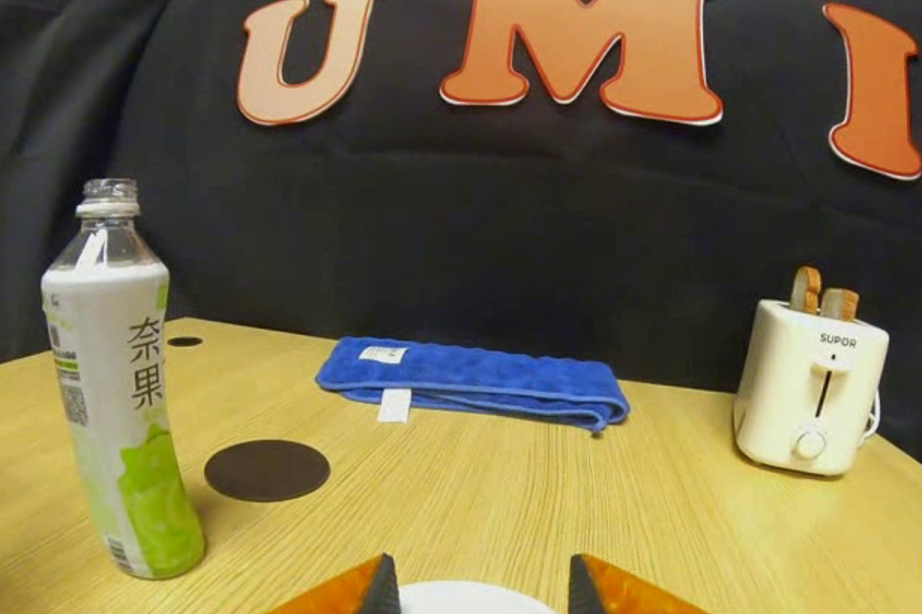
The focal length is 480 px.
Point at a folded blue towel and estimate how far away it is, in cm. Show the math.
Location: (473, 382)
Edges: (325, 360), (626, 401)
Span in pixels = √((626 - 325)² + (401 - 360)²) = 304 px
True span ≈ 36.3 cm
Depth = focal length × true span / span in pixels = 480 × 36.3 / 304 = 57.3 cm
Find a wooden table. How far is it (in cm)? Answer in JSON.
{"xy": [714, 554], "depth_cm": 26.3}
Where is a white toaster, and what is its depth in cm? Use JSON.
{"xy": [811, 389], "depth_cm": 35.8}
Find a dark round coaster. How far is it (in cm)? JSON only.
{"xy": [266, 470], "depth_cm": 32.9}
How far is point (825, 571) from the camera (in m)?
0.23
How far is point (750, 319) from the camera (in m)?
0.58
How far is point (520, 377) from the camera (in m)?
0.55
